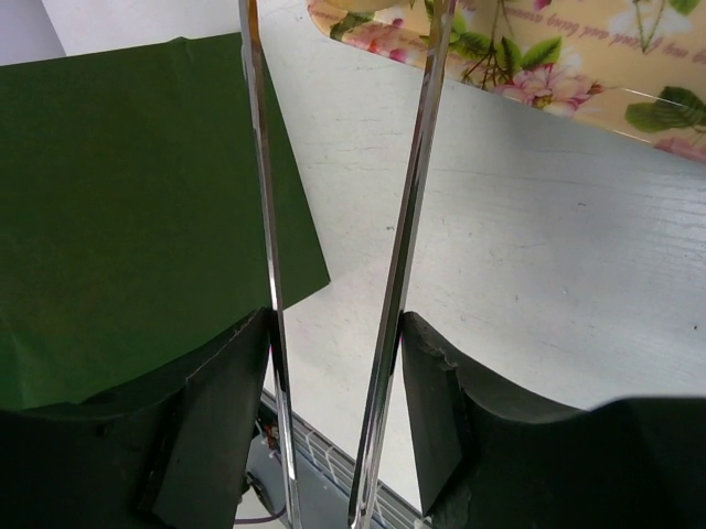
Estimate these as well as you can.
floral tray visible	1
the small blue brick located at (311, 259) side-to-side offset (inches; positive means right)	no small blue brick in this image
